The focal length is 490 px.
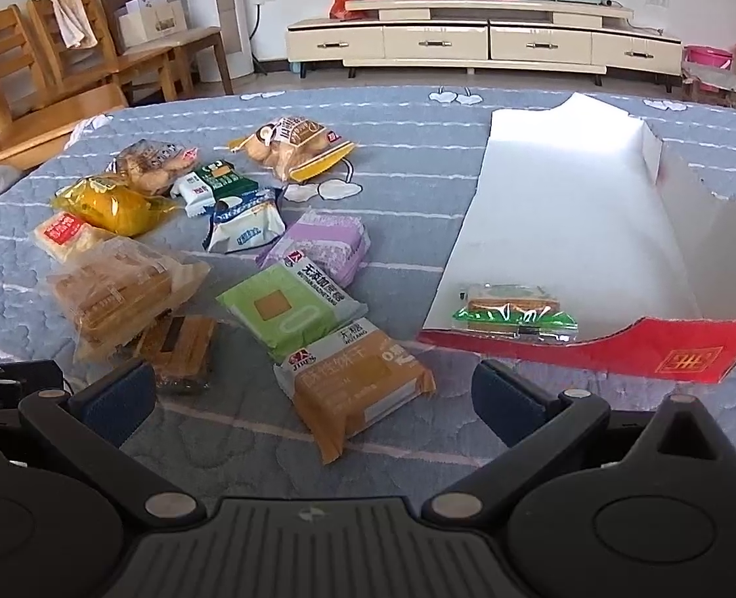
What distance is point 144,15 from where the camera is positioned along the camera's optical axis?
6.276 ft

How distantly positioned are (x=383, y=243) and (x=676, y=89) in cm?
282.2

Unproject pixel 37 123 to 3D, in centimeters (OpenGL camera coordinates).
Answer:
(-88.7, 45.5, -102.7)

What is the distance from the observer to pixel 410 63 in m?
2.45

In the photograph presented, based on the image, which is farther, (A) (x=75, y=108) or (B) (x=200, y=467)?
(A) (x=75, y=108)

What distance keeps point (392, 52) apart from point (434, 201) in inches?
95.71

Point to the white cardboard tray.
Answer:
[574, 198]

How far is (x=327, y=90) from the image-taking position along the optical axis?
0.64 meters

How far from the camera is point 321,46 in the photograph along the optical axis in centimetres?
251.6

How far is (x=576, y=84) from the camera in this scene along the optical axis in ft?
7.49

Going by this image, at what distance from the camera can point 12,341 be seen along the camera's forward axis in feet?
0.88

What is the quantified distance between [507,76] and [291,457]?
2.65 metres

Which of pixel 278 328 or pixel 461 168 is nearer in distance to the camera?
pixel 278 328

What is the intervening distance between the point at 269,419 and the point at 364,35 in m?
2.65

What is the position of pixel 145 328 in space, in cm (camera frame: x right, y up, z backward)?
(-13.8, -2.1, -28.3)

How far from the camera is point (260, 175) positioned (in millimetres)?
445

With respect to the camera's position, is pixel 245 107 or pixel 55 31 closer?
pixel 245 107

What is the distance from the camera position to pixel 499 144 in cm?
44.9
